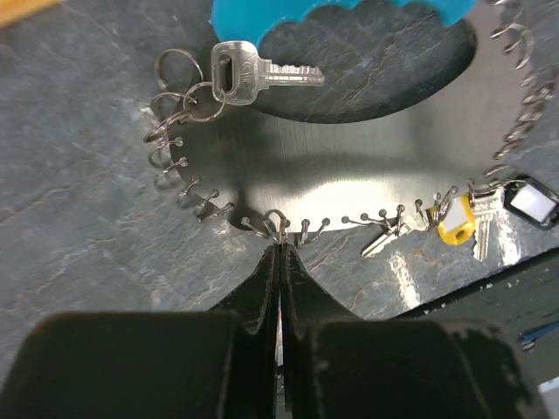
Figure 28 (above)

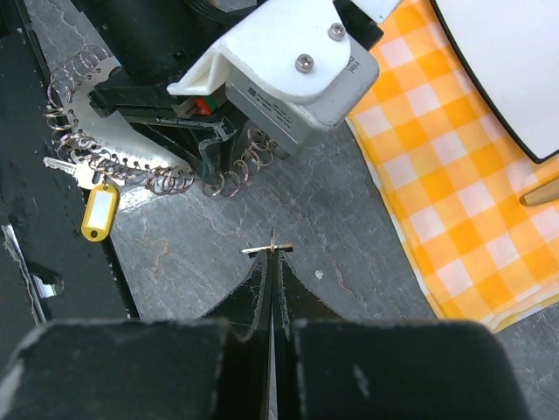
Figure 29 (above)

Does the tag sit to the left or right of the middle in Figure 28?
Right.
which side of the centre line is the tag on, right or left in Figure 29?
Left.
